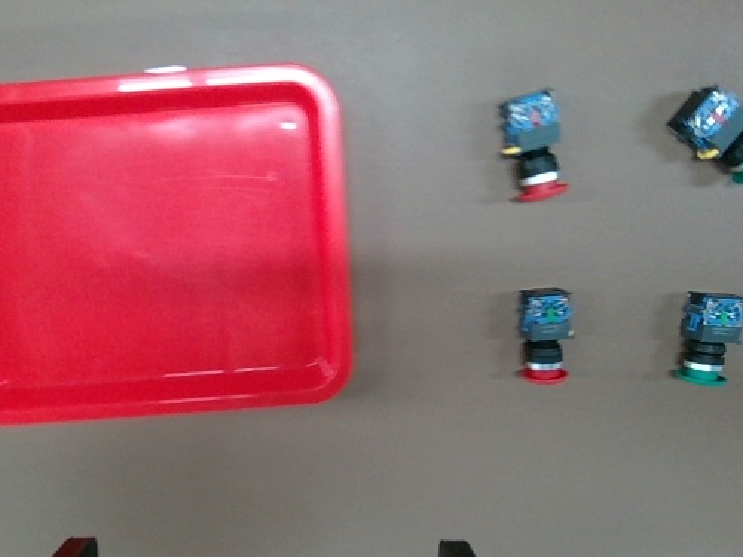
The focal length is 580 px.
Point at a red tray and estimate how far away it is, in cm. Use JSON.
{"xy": [128, 238], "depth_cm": 47.0}
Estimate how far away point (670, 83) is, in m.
0.447
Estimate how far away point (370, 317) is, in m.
0.495
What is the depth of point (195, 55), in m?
0.433
